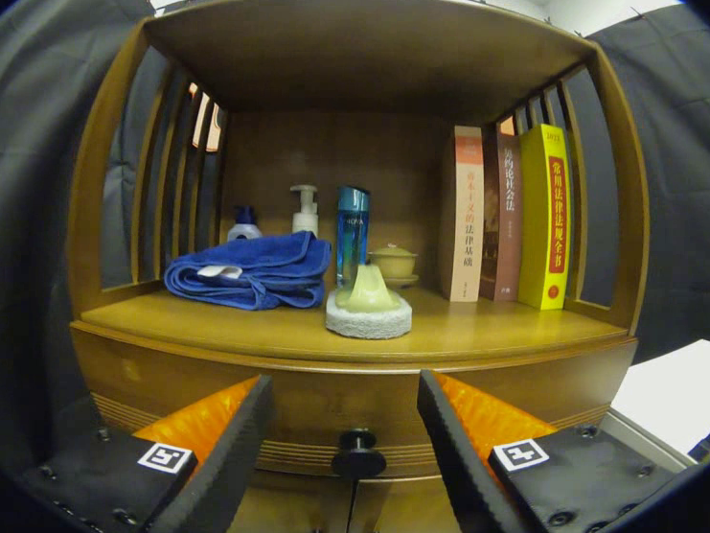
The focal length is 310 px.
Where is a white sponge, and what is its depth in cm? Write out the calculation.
Position in the image: (367, 326)
Edge pixels: (326, 314), (411, 315)
Apparent size = sqrt((411 - 326)^2 + (315 - 314)^2) = 85 px
Actual size ≈ 7.3 cm
Distance = focal length * actual size / apparent size = 310 * 7.3 / 85 = 26.6 cm
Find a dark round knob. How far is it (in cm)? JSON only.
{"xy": [358, 462], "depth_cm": 17.4}
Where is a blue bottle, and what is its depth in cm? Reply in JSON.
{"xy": [355, 196], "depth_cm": 51.4}
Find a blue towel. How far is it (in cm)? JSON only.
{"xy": [282, 261], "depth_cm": 35.9}
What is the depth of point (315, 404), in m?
0.208
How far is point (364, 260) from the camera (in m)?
0.548
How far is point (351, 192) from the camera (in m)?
0.513
